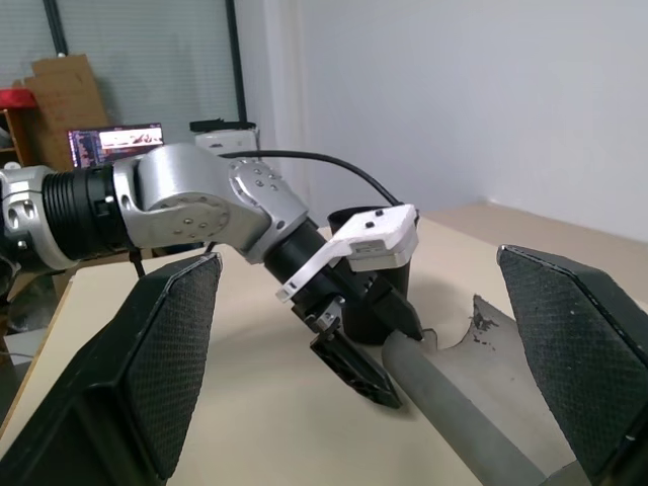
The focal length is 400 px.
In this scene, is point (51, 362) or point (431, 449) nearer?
point (431, 449)

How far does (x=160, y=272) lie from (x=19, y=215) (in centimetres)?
20.7

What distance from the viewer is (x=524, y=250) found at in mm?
93

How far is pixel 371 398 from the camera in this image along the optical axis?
28.7 centimetres

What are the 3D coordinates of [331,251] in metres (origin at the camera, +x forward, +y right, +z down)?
(0.271, 0.008, 0.006)

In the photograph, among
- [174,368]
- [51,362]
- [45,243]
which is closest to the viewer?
[174,368]

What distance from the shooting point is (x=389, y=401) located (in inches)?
11.24

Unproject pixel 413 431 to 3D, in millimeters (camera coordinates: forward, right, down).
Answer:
(274, 64, 130)

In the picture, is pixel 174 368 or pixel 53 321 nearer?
pixel 174 368

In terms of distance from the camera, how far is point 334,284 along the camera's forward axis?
0.283m

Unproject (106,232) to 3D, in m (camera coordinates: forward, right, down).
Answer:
(0.245, -0.131, -0.006)

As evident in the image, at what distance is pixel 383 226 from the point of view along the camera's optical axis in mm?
265

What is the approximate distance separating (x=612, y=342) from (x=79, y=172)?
0.275 m

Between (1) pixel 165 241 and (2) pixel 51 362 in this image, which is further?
(2) pixel 51 362

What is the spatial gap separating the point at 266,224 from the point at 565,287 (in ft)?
0.746

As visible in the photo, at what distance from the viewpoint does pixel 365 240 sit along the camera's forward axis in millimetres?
259

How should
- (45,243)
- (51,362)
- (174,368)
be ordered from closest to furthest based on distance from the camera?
(174,368), (45,243), (51,362)

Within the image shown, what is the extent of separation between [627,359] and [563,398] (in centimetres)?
1.9

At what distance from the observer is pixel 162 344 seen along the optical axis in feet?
0.219

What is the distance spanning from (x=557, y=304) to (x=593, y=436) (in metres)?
0.023

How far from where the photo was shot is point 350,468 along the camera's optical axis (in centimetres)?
24.9

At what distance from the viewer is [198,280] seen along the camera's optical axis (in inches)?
3.43
